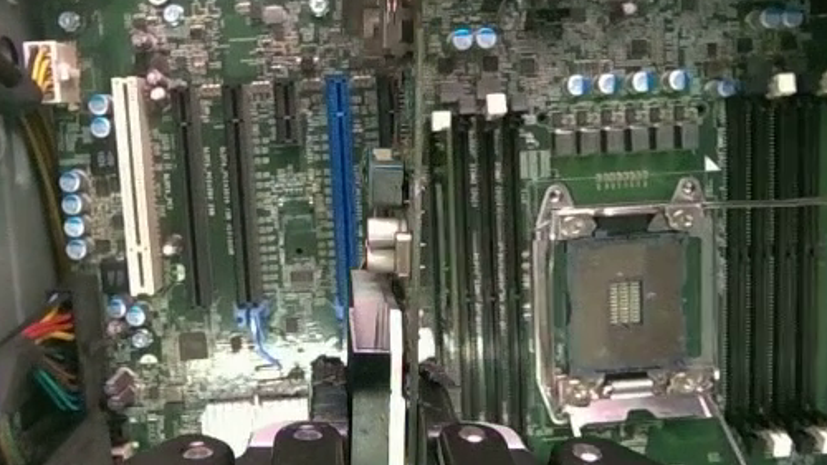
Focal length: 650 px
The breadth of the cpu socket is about three inches.
